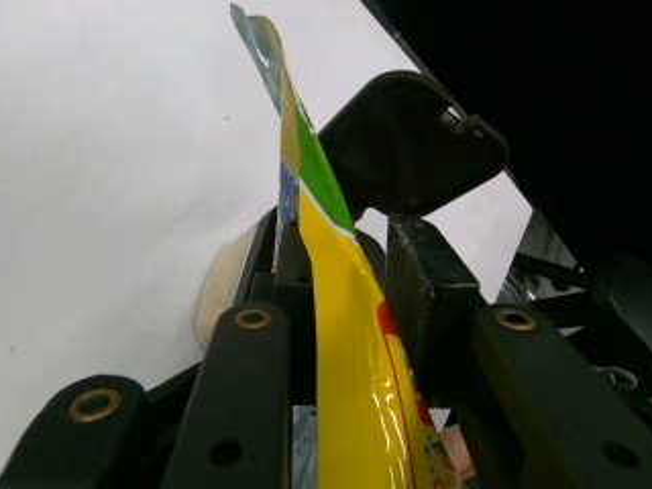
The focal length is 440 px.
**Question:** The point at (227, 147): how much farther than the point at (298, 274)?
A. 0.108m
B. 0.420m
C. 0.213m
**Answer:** C. 0.213m

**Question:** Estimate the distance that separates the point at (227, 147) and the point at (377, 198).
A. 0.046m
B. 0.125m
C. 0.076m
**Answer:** B. 0.125m

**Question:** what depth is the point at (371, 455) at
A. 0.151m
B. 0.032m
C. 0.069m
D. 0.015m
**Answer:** C. 0.069m

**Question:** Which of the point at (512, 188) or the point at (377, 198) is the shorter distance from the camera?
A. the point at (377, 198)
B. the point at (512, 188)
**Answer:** A. the point at (377, 198)

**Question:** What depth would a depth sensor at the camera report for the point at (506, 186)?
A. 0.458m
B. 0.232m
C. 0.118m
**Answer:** A. 0.458m

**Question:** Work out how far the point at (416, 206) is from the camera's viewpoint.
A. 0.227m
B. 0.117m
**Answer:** A. 0.227m

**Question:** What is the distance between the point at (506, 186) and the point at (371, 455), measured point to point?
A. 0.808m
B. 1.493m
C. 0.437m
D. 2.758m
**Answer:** C. 0.437m

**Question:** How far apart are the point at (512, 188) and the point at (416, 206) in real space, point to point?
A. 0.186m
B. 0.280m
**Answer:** B. 0.280m

